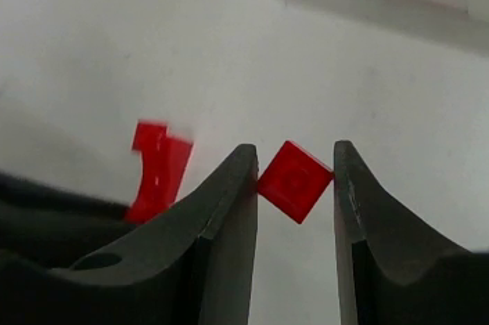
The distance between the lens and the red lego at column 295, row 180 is 14.3 centimetres.
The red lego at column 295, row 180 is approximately 1.6 centimetres in width.
